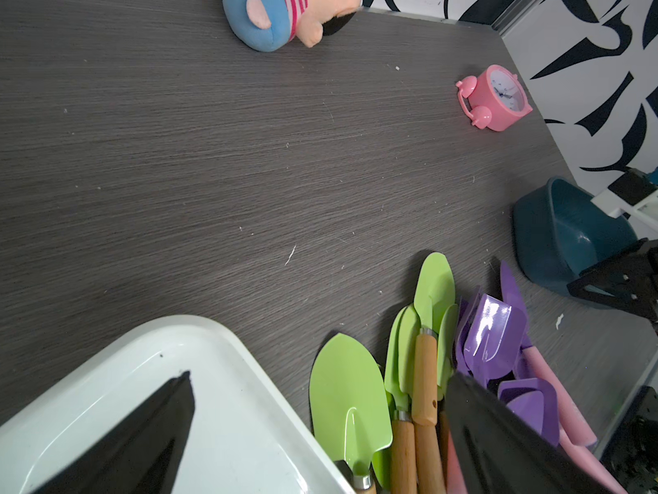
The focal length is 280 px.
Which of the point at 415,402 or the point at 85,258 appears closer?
the point at 85,258

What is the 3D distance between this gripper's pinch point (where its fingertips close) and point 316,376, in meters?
0.171

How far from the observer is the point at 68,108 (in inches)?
8.78

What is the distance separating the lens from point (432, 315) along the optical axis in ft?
1.091

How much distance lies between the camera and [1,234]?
0.606ft

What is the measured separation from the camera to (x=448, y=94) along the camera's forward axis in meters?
0.491

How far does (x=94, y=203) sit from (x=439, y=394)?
14.55 inches

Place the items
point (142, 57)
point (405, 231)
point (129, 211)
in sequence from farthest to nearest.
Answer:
point (405, 231)
point (142, 57)
point (129, 211)

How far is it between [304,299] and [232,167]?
0.482 feet

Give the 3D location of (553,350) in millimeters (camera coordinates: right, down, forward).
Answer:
(327, 141, 429)

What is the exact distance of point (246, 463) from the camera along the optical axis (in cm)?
21.6

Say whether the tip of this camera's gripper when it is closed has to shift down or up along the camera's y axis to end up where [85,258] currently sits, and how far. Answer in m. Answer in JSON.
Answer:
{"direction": "up", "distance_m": 0.039}

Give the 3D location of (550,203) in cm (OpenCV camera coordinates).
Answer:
(31.6, -5.9, 41.2)

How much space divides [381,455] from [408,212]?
0.829 feet

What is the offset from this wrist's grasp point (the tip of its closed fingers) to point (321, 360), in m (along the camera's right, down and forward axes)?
(-0.002, 0.051, 0.164)

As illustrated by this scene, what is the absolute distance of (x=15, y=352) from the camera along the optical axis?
0.175 metres

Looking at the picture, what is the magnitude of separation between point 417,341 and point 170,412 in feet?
0.873

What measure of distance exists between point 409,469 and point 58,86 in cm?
43.5

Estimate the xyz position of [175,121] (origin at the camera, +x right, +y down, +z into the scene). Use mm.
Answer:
(-153, -117, 262)

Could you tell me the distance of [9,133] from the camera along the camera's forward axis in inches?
7.91

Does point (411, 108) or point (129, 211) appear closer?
point (129, 211)

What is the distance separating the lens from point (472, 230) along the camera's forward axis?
16.51 inches

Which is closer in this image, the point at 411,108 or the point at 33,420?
the point at 33,420

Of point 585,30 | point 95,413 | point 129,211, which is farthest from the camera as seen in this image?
point 585,30

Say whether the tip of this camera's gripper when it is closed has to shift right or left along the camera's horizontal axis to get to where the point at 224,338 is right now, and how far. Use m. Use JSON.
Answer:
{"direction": "left", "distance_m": 0.063}

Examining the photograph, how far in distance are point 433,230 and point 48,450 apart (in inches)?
15.99

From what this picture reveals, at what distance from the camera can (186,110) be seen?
270 millimetres
